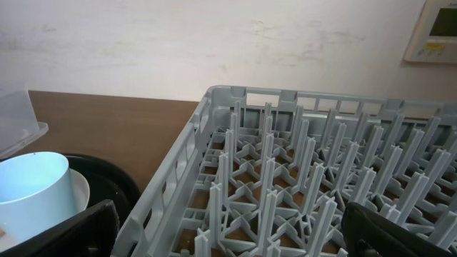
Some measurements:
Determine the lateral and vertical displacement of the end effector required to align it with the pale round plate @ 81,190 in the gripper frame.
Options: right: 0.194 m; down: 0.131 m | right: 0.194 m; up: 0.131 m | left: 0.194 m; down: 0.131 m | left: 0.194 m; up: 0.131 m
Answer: left: 0.194 m; down: 0.131 m
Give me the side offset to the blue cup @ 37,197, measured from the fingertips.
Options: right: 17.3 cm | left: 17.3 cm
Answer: left: 17.3 cm
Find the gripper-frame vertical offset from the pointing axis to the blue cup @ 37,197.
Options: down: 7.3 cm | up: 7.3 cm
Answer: down: 7.3 cm
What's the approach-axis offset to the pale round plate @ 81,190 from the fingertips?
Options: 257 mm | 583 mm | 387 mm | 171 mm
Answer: 171 mm
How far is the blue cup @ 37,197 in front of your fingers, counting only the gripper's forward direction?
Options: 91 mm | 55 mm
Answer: 91 mm
